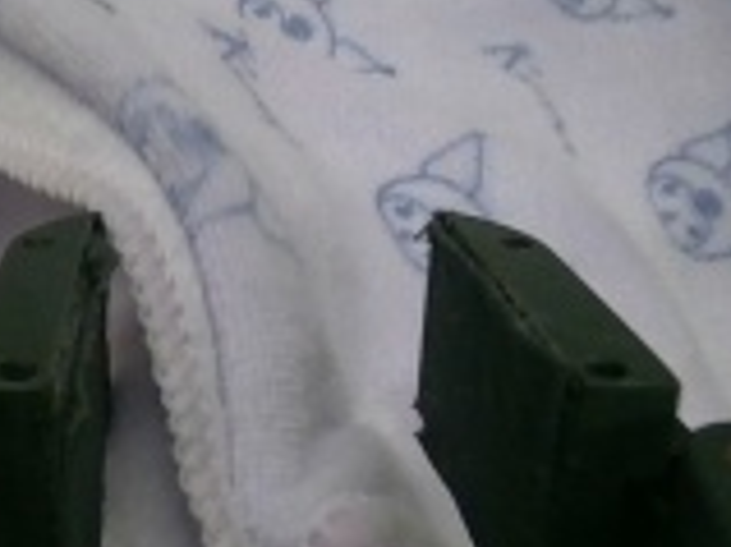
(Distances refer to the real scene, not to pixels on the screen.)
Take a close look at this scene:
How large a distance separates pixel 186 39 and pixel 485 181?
0.177ft

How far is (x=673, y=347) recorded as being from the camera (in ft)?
0.541

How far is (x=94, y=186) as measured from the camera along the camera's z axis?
0.361ft

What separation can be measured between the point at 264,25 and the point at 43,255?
0.096 metres

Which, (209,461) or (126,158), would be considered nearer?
(209,461)

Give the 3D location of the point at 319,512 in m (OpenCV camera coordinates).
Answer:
(-0.005, 0.023, 0.099)

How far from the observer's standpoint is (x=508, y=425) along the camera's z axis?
0.086m

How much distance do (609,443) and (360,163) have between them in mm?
94

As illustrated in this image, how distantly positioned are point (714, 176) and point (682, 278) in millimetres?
21

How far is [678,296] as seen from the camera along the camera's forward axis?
0.176m

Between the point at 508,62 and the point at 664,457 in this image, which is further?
the point at 508,62

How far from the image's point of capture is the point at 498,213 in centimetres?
16.5

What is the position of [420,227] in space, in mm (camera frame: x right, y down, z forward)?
(8, -7, 158)

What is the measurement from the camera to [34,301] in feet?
0.270

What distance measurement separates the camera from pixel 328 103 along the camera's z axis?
0.170 m

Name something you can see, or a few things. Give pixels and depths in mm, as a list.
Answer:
- cloth (576, 75): 191 mm

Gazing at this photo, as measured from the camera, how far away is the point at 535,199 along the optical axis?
0.560 feet

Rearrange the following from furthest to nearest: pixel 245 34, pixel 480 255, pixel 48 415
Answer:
pixel 245 34 > pixel 480 255 > pixel 48 415
